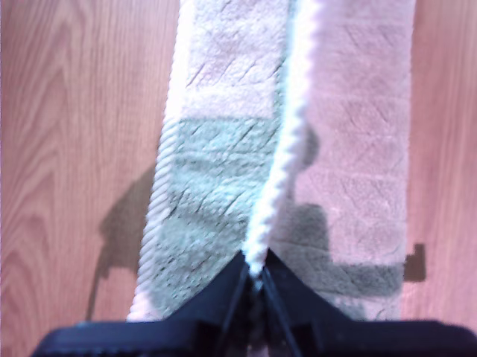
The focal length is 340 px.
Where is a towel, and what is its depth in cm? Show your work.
Pixel: (242, 176)
Endpoints: (158, 156), (406, 165)
Span in pixels = sqrt((406 - 158)^2 + (165 - 156)^2) = 248 px
Real span ≈ 14.2 cm
Depth = focal length * real span / span in pixels = 340 * 14.2 / 248 = 19.5 cm
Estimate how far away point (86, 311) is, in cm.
21.6
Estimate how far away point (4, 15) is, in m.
0.252
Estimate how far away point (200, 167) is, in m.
0.200
